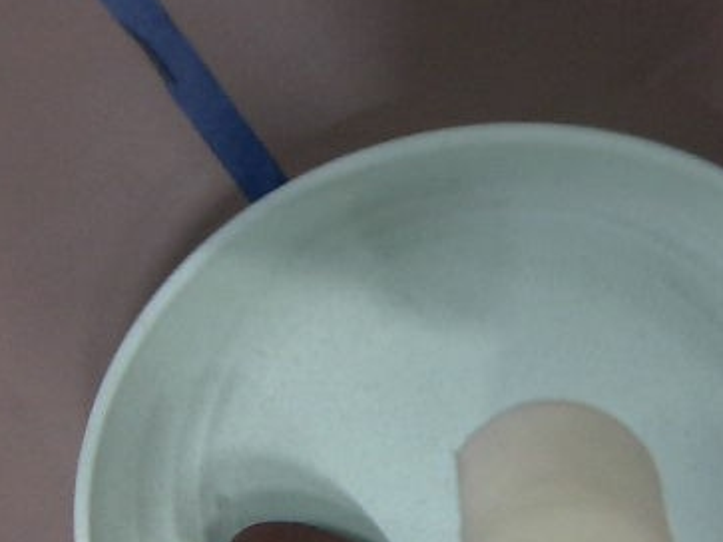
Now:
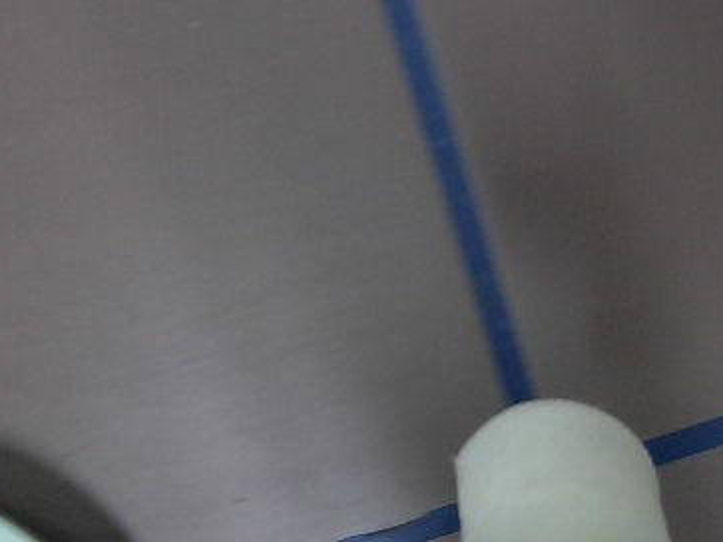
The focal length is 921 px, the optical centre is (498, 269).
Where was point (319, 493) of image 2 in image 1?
out of view
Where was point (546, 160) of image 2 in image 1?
out of view
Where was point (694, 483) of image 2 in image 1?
out of view
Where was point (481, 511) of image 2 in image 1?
moved
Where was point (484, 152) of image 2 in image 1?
out of view
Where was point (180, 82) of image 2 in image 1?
out of view
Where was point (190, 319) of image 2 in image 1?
out of view
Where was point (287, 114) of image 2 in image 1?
out of view
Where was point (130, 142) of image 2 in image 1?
out of view
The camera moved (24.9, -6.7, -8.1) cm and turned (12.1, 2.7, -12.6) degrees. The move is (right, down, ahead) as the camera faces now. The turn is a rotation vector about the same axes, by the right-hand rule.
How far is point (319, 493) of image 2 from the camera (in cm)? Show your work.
Same point in image 1: out of view, so can't triangulate
Depth ≈ 30.5 cm
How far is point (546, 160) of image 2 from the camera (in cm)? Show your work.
Same point in image 1: out of view, so can't triangulate
Depth ≈ 29.7 cm
